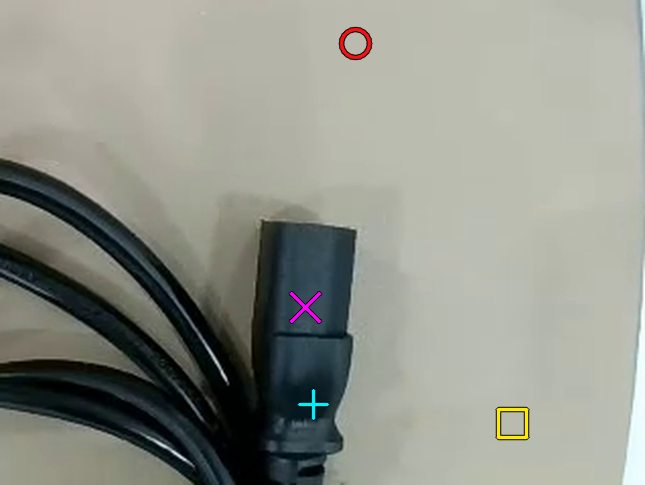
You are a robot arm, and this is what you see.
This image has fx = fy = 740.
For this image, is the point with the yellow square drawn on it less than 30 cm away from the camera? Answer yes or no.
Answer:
Yes
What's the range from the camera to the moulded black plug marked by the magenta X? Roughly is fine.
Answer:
Estimated at 13 cm.
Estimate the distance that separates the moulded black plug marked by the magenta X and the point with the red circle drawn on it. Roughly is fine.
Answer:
My estimate is 5 cm.
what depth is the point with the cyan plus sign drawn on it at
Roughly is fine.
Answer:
Estimated at 13 cm.
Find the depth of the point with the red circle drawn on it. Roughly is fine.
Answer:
The depth is 14 cm.
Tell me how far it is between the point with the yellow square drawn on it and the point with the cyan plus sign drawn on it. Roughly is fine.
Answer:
Approximately 6 cm.
